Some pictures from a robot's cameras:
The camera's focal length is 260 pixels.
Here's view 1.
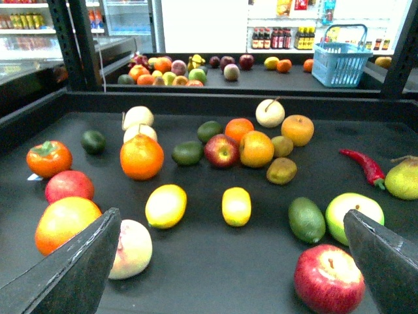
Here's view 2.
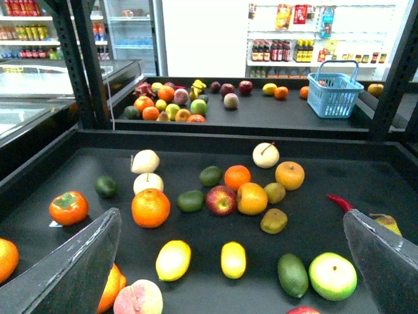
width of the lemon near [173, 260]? 7.1 centimetres
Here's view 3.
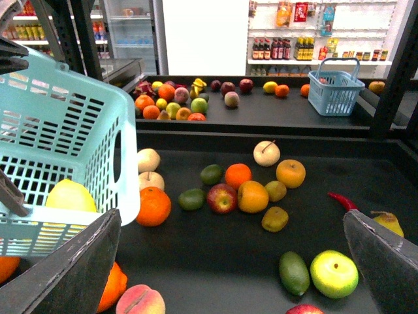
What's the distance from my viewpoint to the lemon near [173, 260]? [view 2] 52.9 centimetres or so.
